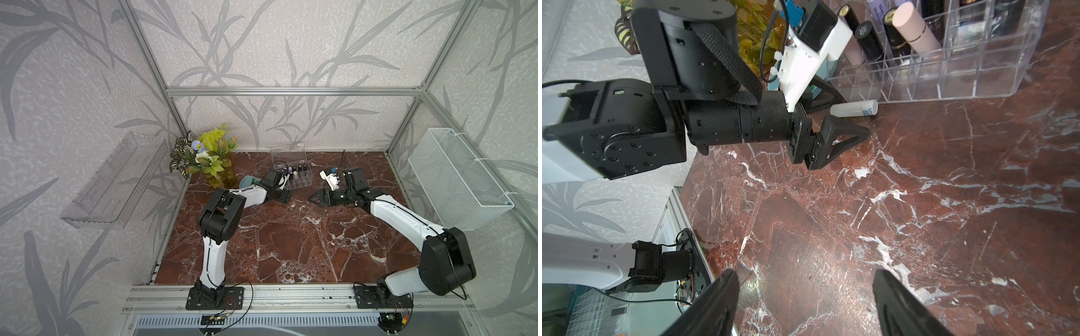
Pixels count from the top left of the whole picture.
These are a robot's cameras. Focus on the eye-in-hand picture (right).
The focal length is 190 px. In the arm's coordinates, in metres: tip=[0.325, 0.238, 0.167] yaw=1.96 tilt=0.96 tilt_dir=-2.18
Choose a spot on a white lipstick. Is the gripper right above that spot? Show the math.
White lipstick: pixel (855, 107)
Where the gripper would land: (891, 252)
Error right in the image ≈ -0.022 m
Error up in the image ≈ 0.176 m
Image right, in the arm's axes = (cos(yaw), sin(yaw)) = (cos(1.96), sin(1.96)) = (-0.379, 0.925)
Image up, in the arm's axes = (-sin(yaw), cos(yaw)) = (-0.925, -0.379)
Move = error right × image right + error up × image up = -0.022 × (-0.379, 0.925) + 0.176 × (-0.925, -0.379) = (-0.154, -0.087) m
Goal = tip + move = (0.325, 0.238) + (-0.154, -0.087) = (0.171, 0.151) m
Distance to move = √((-0.154)² + (-0.087)²) = 0.177 m
Lined up (within 0.02 m)? 0.177 ≥ 0.02, so no
